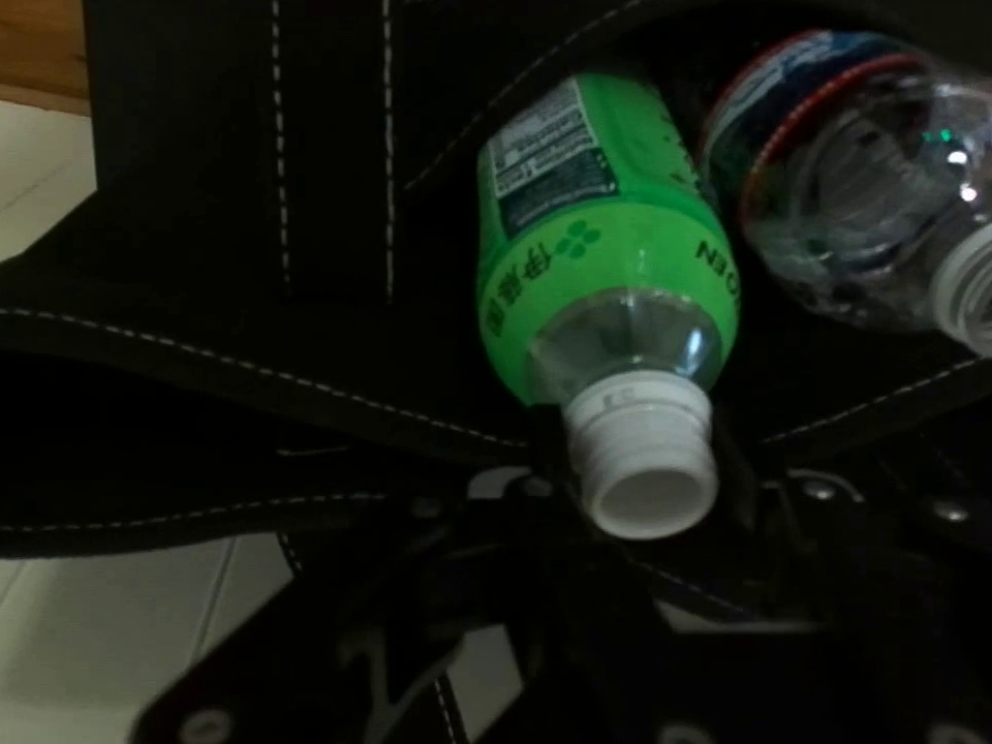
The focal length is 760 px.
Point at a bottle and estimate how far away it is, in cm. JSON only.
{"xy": [608, 277], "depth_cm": 16.9}
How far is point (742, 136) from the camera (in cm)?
20.3
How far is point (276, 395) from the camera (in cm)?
18.0
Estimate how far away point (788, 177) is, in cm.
18.8
